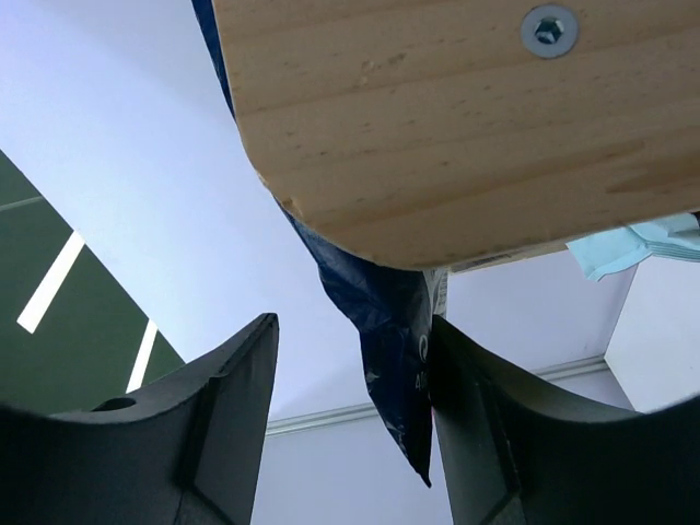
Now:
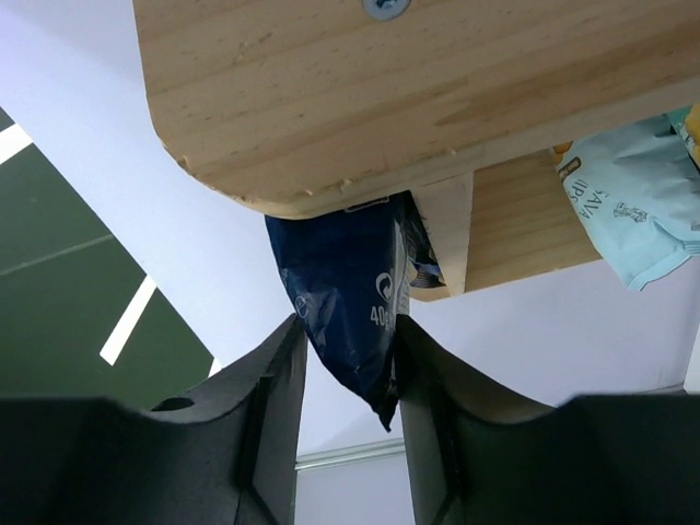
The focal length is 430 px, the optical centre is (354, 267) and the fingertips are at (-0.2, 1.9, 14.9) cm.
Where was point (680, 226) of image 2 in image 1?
[657, 231]
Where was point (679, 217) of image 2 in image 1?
[661, 224]
